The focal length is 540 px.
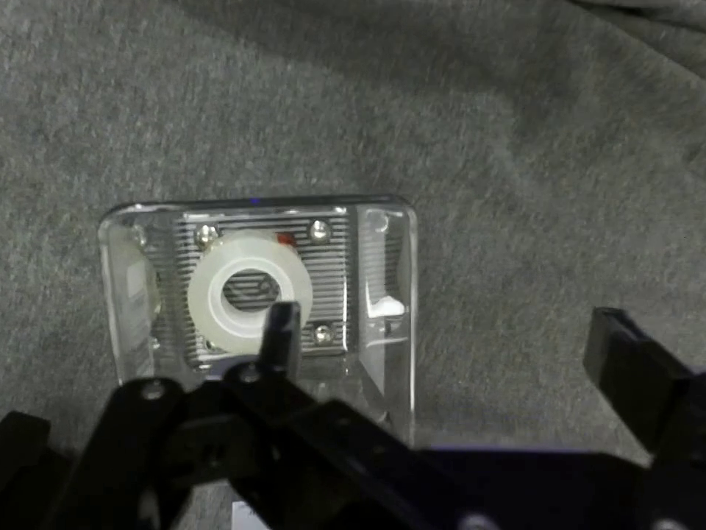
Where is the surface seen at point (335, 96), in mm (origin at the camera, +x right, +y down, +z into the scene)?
(-8, -78, 250)

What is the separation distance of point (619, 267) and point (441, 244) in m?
0.101

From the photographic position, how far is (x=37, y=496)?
225 millimetres

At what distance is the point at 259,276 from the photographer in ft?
0.865

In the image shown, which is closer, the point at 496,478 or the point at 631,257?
the point at 496,478

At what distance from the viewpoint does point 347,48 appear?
24.5 centimetres

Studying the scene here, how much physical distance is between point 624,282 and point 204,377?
0.752 feet

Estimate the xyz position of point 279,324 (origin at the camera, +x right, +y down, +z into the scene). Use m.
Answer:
(-0.019, 0.016, 0.139)

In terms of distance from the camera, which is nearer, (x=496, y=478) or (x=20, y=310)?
(x=496, y=478)

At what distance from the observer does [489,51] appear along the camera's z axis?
25.0cm

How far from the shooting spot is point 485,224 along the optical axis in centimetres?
27.7

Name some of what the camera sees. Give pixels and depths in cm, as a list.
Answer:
- white tape roll [245,255]: 25.1 cm

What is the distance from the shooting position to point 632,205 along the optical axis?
0.285 metres

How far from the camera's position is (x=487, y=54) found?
0.251 metres

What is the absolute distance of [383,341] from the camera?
0.928 ft

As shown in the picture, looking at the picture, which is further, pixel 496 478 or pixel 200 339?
pixel 200 339

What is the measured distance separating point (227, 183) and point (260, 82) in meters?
0.048

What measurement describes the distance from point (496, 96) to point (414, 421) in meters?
0.175
